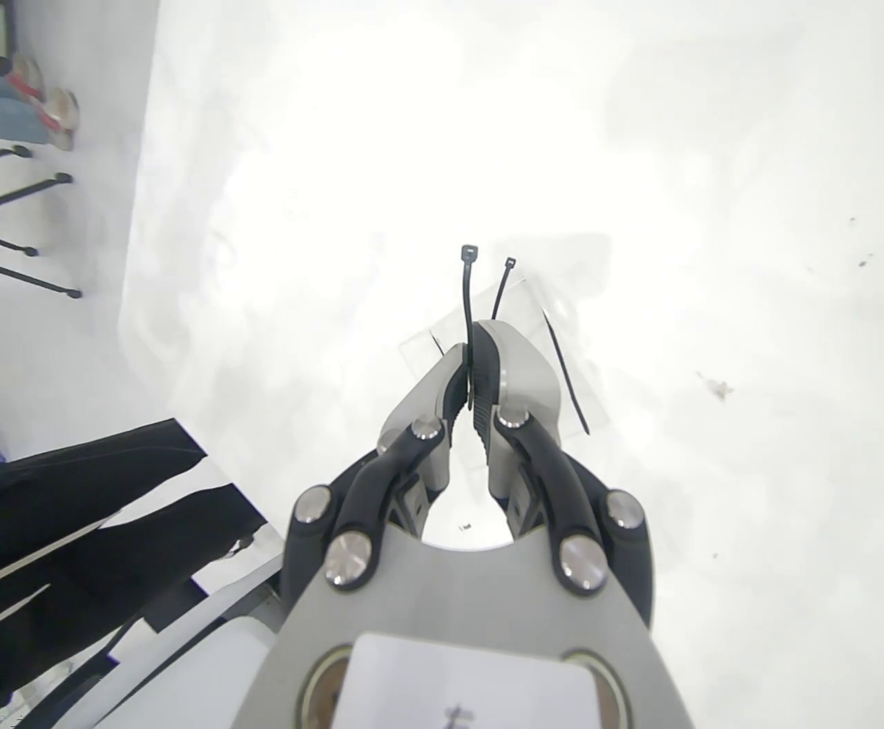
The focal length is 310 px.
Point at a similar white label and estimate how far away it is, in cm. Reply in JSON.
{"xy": [475, 682], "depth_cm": 4.4}
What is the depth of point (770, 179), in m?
0.14
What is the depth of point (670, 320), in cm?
17.0
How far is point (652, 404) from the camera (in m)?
0.18
